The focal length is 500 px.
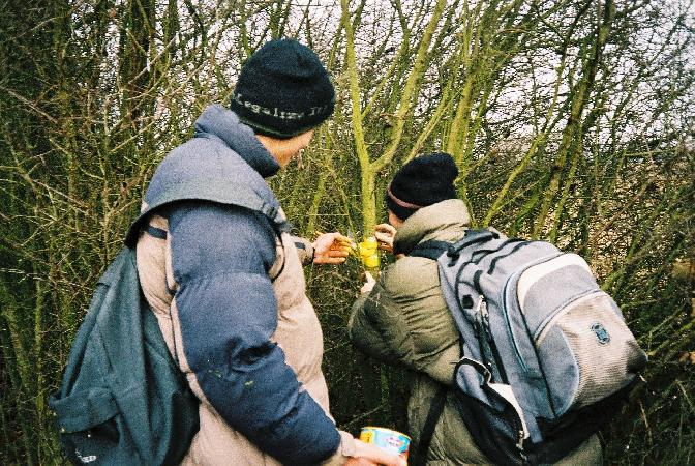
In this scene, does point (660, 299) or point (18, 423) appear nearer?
point (660, 299)

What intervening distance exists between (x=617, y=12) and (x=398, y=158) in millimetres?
1715

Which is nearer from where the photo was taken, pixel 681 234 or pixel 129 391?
pixel 129 391

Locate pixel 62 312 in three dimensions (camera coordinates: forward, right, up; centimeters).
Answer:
(277, -159, -44)

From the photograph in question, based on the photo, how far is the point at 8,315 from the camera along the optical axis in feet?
10.1

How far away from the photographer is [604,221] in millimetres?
3215

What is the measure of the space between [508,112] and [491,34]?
1614 millimetres

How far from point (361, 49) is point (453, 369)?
334 cm

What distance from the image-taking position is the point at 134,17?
335 centimetres

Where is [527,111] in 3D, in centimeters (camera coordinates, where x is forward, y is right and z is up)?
(423, 154, 104)

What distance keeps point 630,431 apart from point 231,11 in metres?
3.87

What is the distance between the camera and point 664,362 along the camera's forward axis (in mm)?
2986

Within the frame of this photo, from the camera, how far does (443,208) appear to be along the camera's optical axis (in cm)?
203

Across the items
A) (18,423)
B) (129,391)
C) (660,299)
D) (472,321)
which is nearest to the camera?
(129,391)

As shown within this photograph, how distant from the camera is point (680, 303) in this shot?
3342mm

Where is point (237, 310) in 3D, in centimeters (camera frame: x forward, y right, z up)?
(99, -22, -15)

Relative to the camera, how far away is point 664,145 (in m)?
3.45

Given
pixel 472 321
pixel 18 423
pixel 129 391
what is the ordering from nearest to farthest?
1. pixel 129 391
2. pixel 472 321
3. pixel 18 423

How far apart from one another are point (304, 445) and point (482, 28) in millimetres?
2684

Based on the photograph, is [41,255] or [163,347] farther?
[41,255]

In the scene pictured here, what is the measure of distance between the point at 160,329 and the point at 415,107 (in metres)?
2.86

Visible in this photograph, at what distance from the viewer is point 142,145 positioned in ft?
9.25

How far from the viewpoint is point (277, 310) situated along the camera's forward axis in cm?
110
